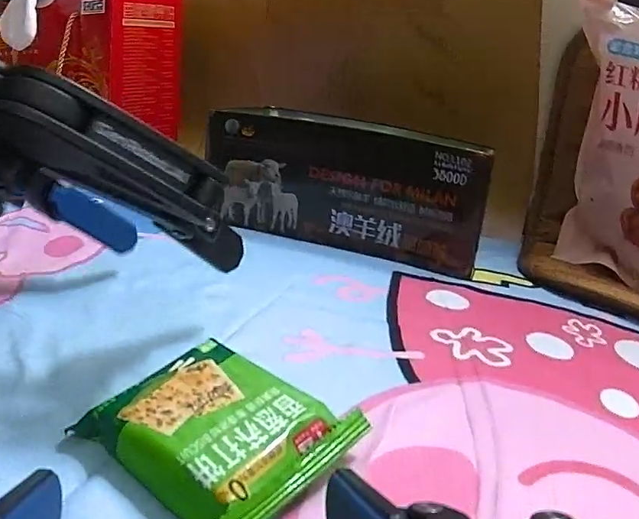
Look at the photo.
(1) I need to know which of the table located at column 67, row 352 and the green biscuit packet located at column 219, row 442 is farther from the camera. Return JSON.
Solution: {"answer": "table"}
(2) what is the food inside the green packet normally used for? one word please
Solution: eating
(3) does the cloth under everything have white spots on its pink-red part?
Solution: yes, there are white spots on the pink-red part of the cloth.
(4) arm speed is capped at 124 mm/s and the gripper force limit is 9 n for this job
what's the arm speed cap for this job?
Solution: the arm speed is capped at 124 mm/s.
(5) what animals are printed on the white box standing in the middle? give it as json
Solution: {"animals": "sheep", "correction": "the box is black, not white"}
